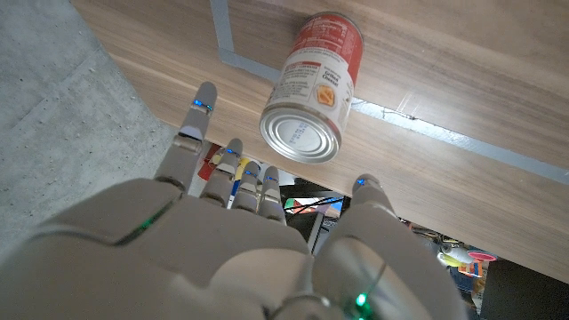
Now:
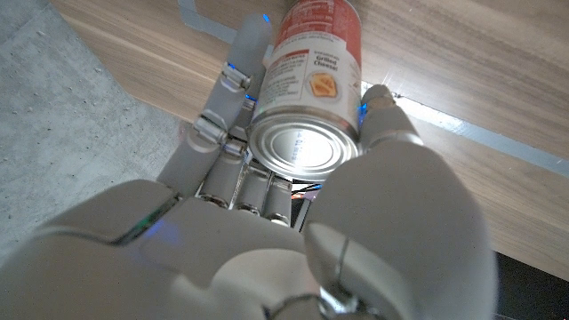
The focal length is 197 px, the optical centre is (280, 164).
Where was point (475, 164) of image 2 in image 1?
[487, 177]
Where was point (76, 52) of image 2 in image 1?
[117, 83]
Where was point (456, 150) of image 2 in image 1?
[468, 164]
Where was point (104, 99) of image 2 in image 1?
[135, 122]
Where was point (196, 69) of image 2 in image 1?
[226, 97]
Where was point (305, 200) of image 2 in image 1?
[318, 213]
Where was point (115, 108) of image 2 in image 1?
[144, 130]
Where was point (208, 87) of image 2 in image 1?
[237, 112]
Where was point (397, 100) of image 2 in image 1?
[412, 121]
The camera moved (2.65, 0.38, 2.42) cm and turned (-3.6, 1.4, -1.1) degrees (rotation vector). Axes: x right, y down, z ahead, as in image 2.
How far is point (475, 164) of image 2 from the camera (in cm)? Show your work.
Same point in image 1: (487, 177)
Lens distortion: small
Without the rotation = (487, 177) rotated by (3.6, -1.4, 1.1) degrees = (476, 168)
Disparity in y = 168 - 164 = 4 px, too small to triangulate
Depth ~ 23.7 cm
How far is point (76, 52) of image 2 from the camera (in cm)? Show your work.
Same point in image 1: (117, 83)
Lens distortion: small, but non-square pixels can throw off triangulation
Depth ~ 31.9 cm
